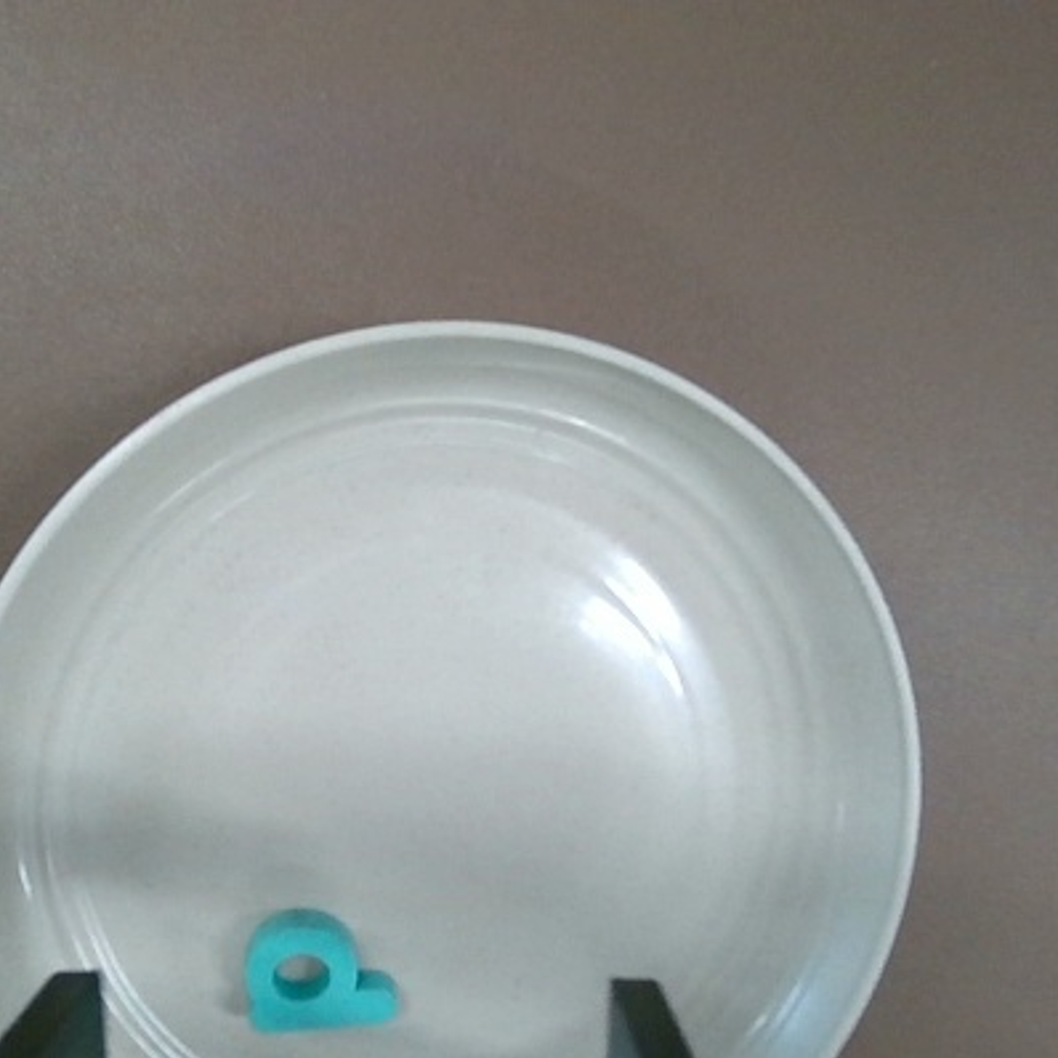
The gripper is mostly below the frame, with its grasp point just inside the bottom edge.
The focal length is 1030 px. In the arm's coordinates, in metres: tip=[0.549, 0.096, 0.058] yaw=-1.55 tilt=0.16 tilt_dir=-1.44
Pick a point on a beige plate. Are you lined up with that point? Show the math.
Beige plate: pixel (453, 586)
Spot straight below the gripper: (336, 890)
Gap right in the picture ≈ 0.026 m
Gap up in the picture ≈ 0.065 m
Picture right, in the arm's axes = (cos(yaw), sin(yaw)) = (cos(-1.55), sin(-1.55)) = (0.021, -1.000)
Picture up, in the arm's axes = (-sin(yaw), cos(yaw)) = (1.000, 0.021)
Move = gap right × picture right + gap up × picture up = 0.026 × (0.021, -1.000) + 0.065 × (1.000, 0.021) = (0.066, -0.025) m
Goal = tip + move = (0.549, 0.096) + (0.066, -0.025) = (0.615, 0.071) m
Length of the move = √(0.066² + (-0.025)²) = 0.071 m
Lined up (within 0.02 m)? 0.071 ≥ 0.02, so no
